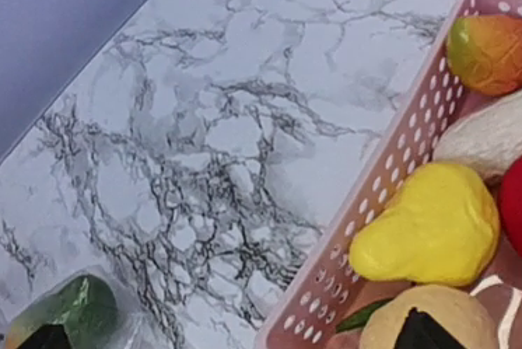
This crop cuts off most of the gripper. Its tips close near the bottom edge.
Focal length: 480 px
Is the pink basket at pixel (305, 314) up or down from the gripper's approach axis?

In the gripper's own frame, the vertical direction toward the pink basket at pixel (305, 314) is down.

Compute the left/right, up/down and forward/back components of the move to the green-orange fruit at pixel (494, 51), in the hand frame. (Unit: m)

About 0.158 m right, 0.002 m up and 0.181 m forward.

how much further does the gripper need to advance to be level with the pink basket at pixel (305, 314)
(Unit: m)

Roughly 0.105 m ahead of the tips.

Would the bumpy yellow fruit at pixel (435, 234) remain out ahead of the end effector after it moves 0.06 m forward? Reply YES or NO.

YES

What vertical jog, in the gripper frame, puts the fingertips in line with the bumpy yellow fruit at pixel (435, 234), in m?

The TCP, moving up or down in the gripper frame to center on the bumpy yellow fruit at pixel (435, 234), needs to go 0.075 m down.

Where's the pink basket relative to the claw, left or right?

The pink basket? right.

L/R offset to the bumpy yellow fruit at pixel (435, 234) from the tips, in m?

Best guess: 0.107 m right.

